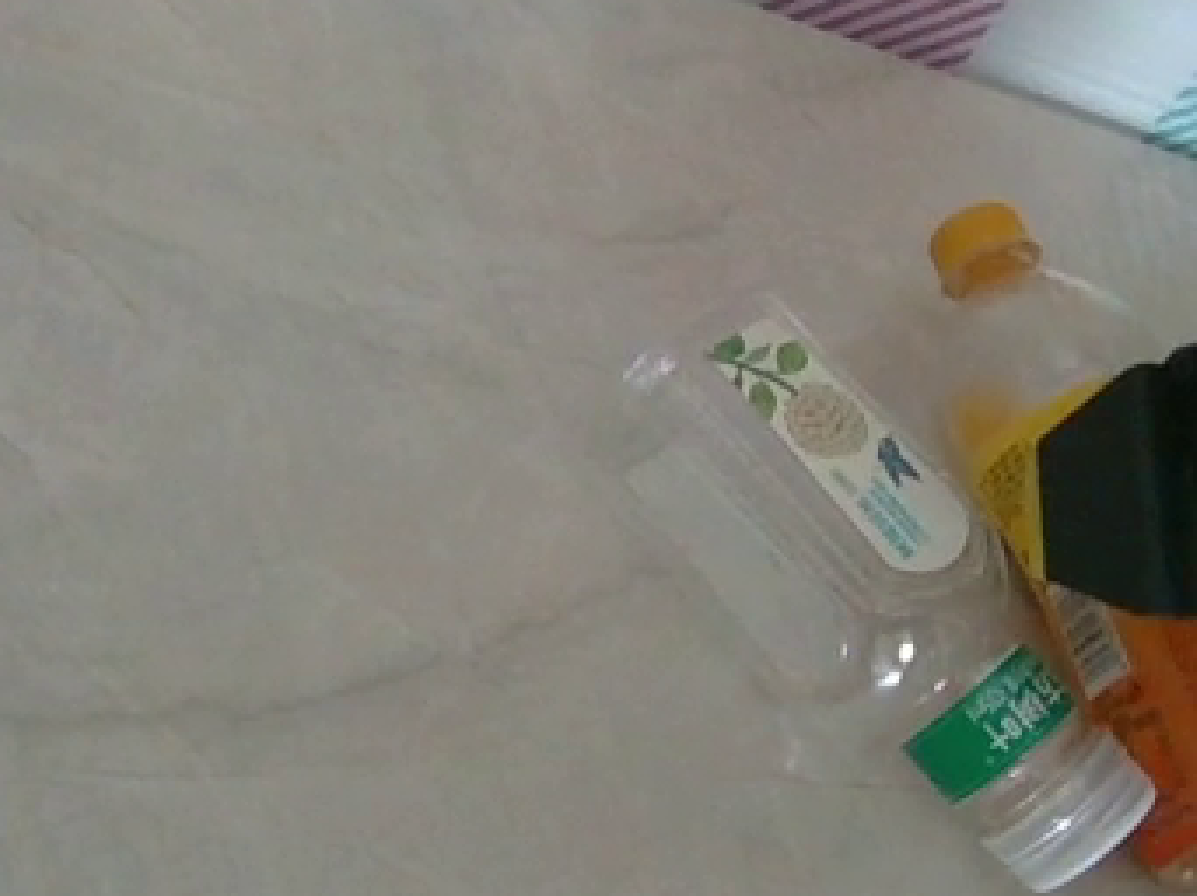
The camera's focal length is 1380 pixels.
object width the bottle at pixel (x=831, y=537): 7.0 centimeters
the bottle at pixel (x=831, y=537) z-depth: 32.8 centimeters
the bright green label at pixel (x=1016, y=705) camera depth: 32.5 centimeters
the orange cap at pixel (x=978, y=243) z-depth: 42.0 centimeters
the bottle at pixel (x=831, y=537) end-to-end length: 15.8 centimeters
